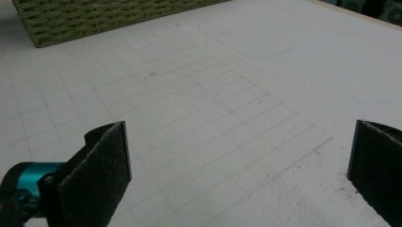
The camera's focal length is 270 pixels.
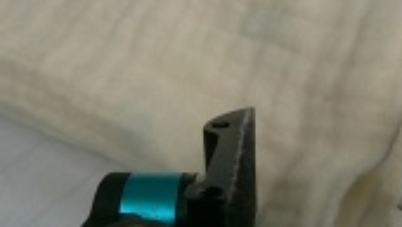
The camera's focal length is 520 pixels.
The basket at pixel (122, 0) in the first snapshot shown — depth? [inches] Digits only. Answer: 15.9
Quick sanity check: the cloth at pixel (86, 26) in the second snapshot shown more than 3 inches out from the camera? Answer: Yes.
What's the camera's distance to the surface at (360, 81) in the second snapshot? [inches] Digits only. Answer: 3.8
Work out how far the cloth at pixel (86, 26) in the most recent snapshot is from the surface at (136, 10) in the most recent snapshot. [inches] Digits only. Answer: 0.5
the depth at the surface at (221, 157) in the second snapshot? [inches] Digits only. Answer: 3.1
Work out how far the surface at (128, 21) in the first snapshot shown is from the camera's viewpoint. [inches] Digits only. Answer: 16.7
